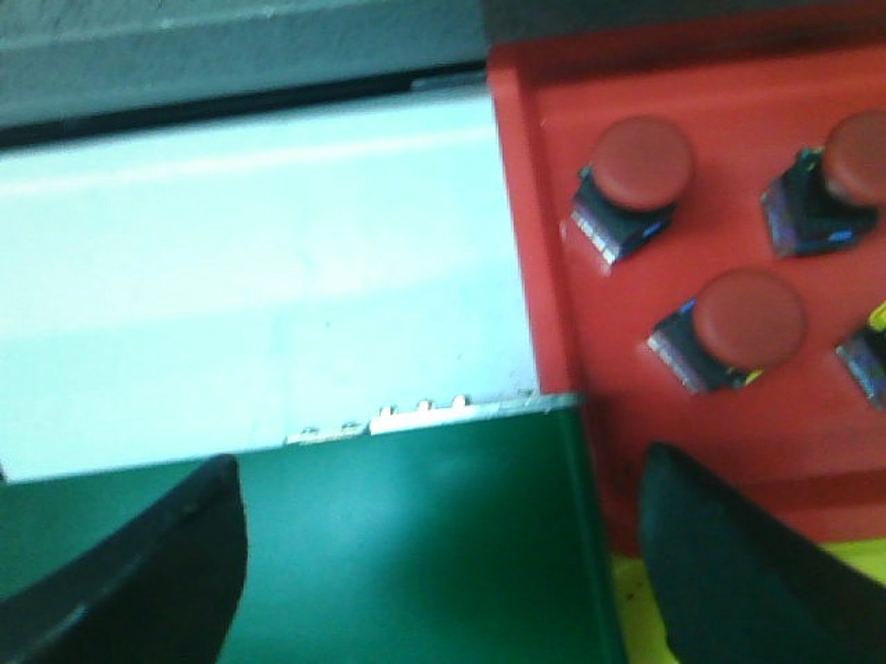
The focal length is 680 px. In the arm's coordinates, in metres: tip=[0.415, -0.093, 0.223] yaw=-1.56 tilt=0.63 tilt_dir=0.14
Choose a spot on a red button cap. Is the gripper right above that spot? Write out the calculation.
Red button cap: at (856, 141)
Going straight down, the gripper lands at: (489, 500)
Offset right in the image: about 0.139 m
Offset up in the image: about 0.126 m
Image right, in the arm's axes = (cos(yaw), sin(yaw)) = (cos(-1.56), sin(-1.56)) = (0.011, -1.000)
Image up, in the arm's axes = (-sin(yaw), cos(yaw)) = (1.000, 0.011)
Move = offset right * image right + offset up * image up = 0.139 * (0.011, -1.000) + 0.126 * (1.000, 0.011) = (0.128, -0.138) m
New position = tip + move = (0.415, -0.093) + (0.128, -0.138) = (0.543, -0.231) m
Distance to move = sqrt(0.128^2 + (-0.138)^2) = 0.188 m
Lined up (within 0.02 m)? 0.188 >= 0.02, so no
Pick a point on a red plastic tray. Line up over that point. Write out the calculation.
Red plastic tray: at (757, 86)
Going straight down, the gripper lands at: (489, 500)
Offset right in the image: about 0.136 m
Offset up in the image: about 0.194 m
Image right, in the arm's axes = (cos(yaw), sin(yaw)) = (cos(-1.56), sin(-1.56)) = (0.011, -1.000)
Image up, in the arm's axes = (-sin(yaw), cos(yaw)) = (1.000, 0.011)
Move = offset right * image right + offset up * image up = 0.136 * (0.011, -1.000) + 0.194 * (1.000, 0.011) = (0.195, -0.134) m
New position = tip + move = (0.415, -0.093) + (0.195, -0.134) = (0.610, -0.227) m
Distance to move = sqrt(0.195^2 + (-0.134)^2) = 0.237 m
Already lined up (within 0.02 m)? 0.237 >= 0.02, so no
